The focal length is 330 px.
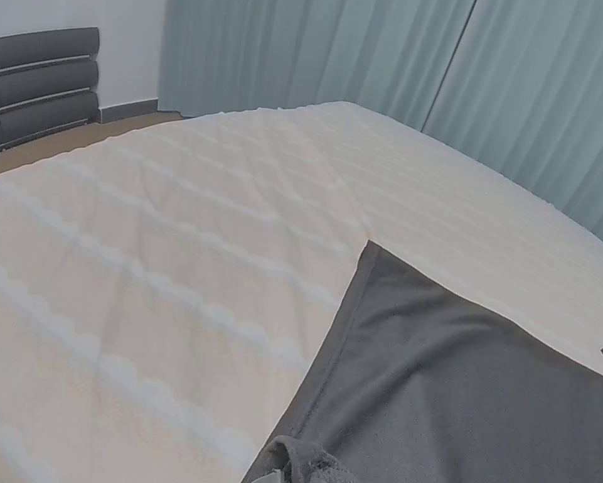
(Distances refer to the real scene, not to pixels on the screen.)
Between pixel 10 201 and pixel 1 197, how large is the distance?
0.02 meters

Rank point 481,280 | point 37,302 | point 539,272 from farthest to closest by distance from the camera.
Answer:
1. point 539,272
2. point 481,280
3. point 37,302

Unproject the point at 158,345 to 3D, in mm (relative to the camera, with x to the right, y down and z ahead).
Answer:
(-93, 64, 191)

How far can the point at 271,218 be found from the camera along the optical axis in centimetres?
36.0

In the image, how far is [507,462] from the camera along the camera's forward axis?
0.18 meters

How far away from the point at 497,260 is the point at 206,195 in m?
0.42

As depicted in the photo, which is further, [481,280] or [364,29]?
[364,29]

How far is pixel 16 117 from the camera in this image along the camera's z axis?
1.27m

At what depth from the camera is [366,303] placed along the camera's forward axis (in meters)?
0.28

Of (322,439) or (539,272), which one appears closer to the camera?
(322,439)

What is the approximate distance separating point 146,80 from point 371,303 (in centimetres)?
229.6

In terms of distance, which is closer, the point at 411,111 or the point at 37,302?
the point at 37,302

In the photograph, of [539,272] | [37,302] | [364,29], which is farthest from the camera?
[364,29]

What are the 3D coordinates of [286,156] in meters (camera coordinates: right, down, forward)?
(-0.024, -0.140, 0.539)

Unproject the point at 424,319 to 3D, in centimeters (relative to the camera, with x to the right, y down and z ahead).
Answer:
(11.1, 6.6, 27.6)

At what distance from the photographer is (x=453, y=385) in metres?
0.22

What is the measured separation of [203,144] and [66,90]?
161.9 centimetres

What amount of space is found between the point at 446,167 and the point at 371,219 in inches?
22.68

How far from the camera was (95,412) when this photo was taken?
0.14 metres

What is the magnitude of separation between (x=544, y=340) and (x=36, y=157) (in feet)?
6.31

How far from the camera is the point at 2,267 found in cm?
20.1

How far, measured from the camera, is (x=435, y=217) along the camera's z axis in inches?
20.20

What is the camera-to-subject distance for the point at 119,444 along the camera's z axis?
0.441 ft
